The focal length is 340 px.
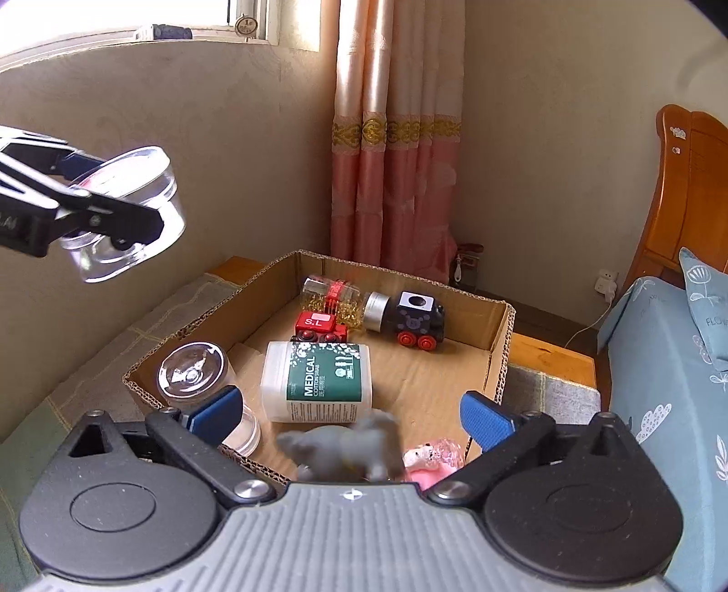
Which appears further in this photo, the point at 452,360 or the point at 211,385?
the point at 452,360

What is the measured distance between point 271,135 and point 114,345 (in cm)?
42.2

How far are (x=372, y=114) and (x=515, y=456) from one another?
24.56 inches

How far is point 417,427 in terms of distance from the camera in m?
0.264

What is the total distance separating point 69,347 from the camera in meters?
0.304

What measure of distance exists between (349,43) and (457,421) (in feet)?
2.047

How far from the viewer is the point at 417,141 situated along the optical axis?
685 mm

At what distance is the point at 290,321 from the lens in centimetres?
37.1

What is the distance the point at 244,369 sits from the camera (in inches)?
12.00

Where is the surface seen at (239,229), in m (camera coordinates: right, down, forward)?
(-0.192, -0.141, 0.537)

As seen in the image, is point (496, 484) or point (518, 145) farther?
point (518, 145)

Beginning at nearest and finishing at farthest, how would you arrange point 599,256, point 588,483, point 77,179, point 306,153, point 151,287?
point 588,483 < point 77,179 < point 151,287 < point 306,153 < point 599,256

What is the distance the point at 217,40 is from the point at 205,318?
40.2 cm

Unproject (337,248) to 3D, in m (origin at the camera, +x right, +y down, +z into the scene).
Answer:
(-0.034, -0.144, 0.741)

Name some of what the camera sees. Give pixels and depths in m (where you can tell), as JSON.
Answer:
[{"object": "curtain", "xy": [396, 137], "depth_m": 0.626}, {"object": "cardboard box", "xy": [498, 360]}, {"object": "cotton-swab tub", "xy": [319, 387], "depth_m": 0.239}, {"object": "figurine", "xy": [341, 449]}, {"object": "jar", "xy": [194, 376], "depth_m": 0.189}]

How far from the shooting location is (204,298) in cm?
42.0

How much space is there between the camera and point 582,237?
1025 millimetres

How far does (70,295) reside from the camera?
294 mm
